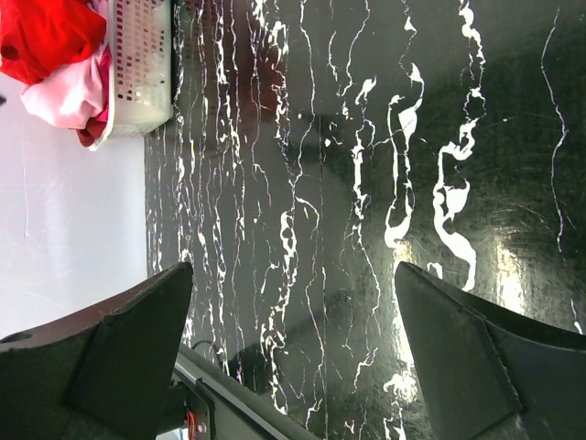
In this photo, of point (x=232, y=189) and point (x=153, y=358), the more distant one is point (x=232, y=189).
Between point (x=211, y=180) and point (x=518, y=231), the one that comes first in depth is point (x=518, y=231).
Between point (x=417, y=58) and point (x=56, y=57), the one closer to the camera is point (x=417, y=58).
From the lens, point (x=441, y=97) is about 8 inches away.
